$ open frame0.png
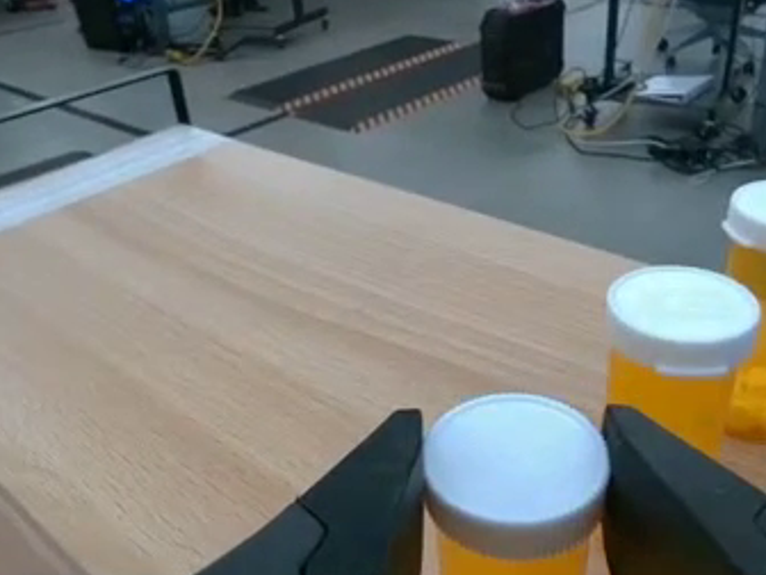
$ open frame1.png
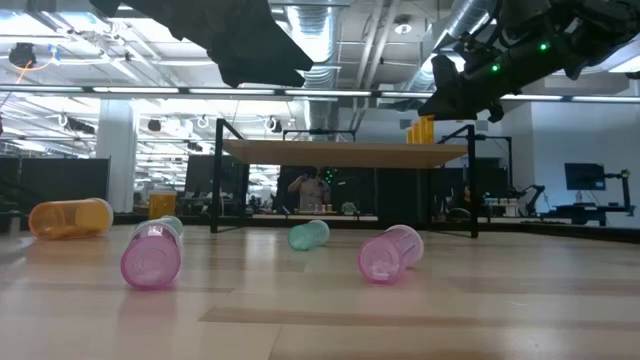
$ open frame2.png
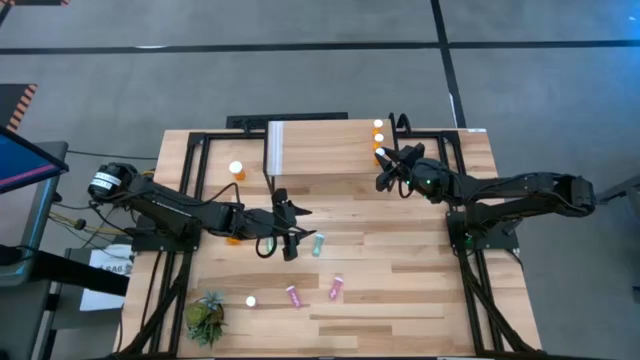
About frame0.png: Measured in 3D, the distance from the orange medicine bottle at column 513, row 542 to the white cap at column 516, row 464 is 1.0 cm.
